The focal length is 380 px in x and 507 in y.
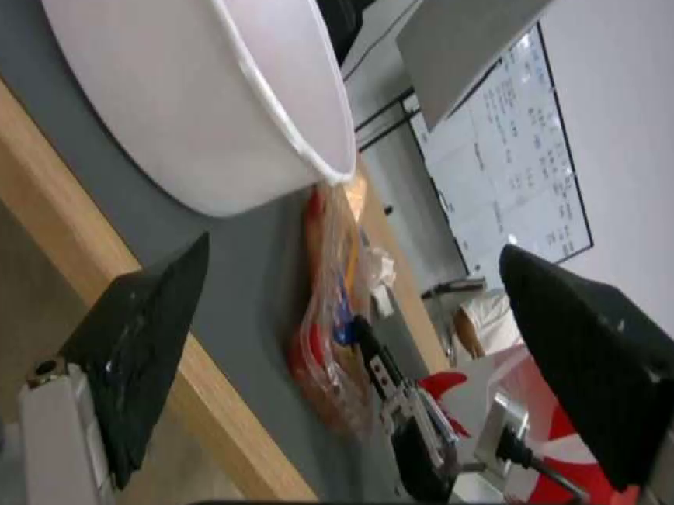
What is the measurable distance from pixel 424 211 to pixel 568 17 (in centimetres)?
140.7

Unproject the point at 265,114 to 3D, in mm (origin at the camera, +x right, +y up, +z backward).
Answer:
(-37, 53, -192)

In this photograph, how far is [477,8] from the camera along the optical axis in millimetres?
1633

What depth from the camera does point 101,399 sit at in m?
0.07

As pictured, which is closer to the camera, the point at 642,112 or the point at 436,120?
the point at 436,120

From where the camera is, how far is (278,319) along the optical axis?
0.953ft

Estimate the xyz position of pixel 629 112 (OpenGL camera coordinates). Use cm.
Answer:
(210.4, 75.9, -278.0)

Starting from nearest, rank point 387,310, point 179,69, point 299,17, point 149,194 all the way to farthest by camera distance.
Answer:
point 179,69 < point 149,194 < point 299,17 < point 387,310

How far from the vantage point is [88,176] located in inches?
7.39

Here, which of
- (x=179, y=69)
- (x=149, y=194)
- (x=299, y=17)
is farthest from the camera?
(x=299, y=17)

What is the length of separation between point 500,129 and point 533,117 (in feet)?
0.73

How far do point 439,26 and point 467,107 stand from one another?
3.659 feet

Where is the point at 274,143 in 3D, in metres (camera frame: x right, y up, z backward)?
(-0.034, 0.045, -0.207)

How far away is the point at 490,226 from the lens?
3.19 m

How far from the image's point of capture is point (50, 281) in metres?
0.91

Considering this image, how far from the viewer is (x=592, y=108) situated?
2.79 metres

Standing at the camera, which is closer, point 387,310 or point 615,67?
point 387,310

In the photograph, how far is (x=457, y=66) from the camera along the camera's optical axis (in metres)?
1.70

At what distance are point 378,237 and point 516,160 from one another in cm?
258.9

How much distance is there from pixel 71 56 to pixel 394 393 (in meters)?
0.27

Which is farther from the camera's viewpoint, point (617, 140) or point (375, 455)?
point (617, 140)

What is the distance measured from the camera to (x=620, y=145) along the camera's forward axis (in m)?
2.88

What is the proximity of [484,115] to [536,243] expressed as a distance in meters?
1.00
